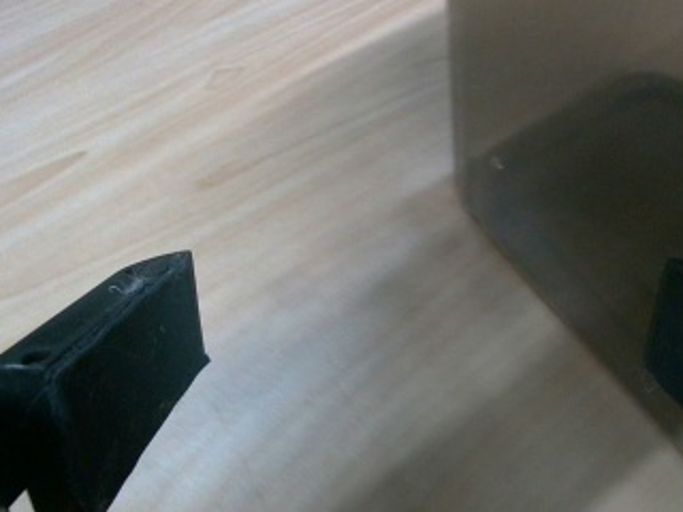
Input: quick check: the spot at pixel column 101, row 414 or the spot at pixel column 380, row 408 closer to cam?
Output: The spot at pixel column 101, row 414
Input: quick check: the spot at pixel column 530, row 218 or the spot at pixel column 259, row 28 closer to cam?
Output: The spot at pixel column 530, row 218
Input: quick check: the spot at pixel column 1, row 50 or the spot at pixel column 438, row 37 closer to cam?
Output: The spot at pixel column 438, row 37
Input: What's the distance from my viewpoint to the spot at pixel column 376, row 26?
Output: 24.7 cm
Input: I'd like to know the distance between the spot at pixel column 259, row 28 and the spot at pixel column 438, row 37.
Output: 9.9 cm
